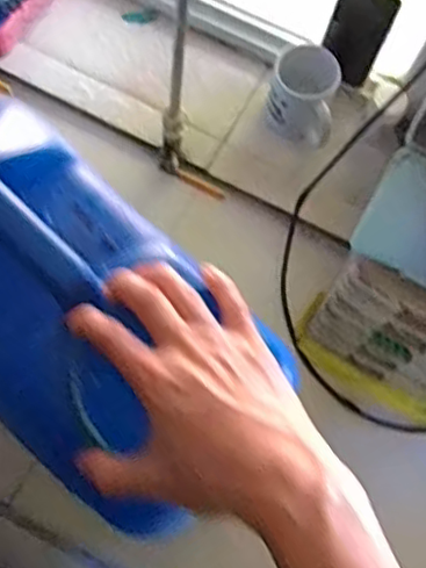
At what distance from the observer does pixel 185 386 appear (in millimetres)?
363

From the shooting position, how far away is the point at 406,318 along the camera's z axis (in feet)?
2.08

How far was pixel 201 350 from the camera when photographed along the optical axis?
37.8 centimetres

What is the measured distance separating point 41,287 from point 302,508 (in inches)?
9.07

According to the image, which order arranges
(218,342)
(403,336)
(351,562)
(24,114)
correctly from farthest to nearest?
(403,336), (24,114), (218,342), (351,562)

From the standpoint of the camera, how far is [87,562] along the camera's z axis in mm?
741

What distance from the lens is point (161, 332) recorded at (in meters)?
0.39

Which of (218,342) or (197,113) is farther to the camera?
(197,113)

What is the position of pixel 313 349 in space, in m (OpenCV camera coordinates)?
(0.120, 0.077, 0.832)

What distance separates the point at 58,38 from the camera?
105.0cm

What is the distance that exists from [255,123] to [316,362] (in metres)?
0.34

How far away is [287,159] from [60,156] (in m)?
0.47

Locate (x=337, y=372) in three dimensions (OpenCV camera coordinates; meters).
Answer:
(0.148, 0.105, 0.835)

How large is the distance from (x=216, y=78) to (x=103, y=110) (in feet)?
0.55

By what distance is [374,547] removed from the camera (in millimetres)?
324

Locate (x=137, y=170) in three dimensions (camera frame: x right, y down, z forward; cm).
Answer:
(-10.1, -15.2, 92.3)

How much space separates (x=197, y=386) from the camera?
36.2cm

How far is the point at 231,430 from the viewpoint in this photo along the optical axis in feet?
1.12

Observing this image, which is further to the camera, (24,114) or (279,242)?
(279,242)

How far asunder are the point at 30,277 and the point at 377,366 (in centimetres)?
47.2

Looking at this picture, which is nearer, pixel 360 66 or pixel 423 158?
pixel 423 158

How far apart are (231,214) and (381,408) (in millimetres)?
313

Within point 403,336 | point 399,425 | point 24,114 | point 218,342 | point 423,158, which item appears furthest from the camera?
point 399,425
